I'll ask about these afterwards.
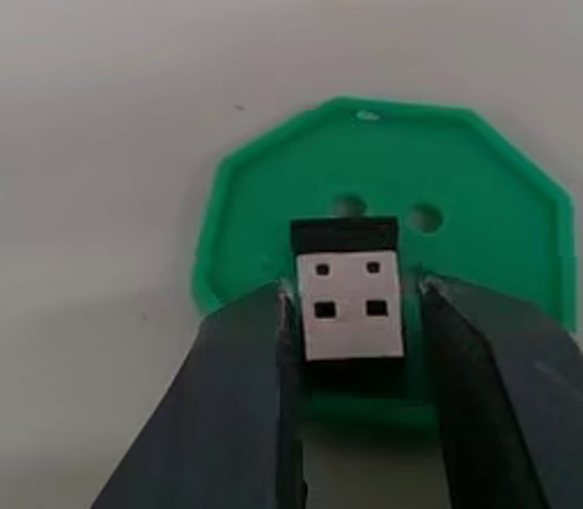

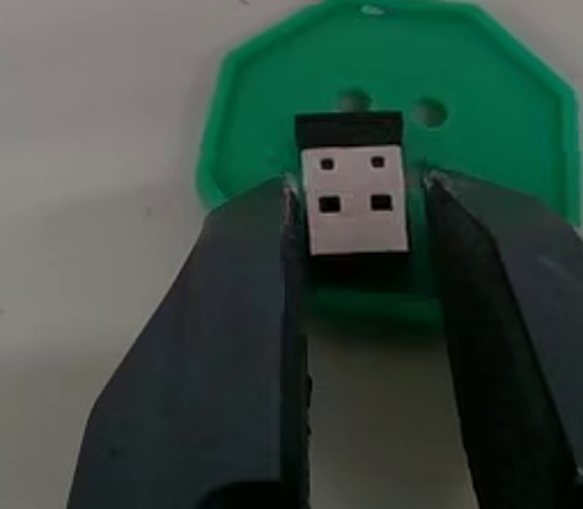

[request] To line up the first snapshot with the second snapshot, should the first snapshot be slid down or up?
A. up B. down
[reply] A.
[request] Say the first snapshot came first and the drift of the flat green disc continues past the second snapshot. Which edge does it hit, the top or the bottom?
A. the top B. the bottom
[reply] A.
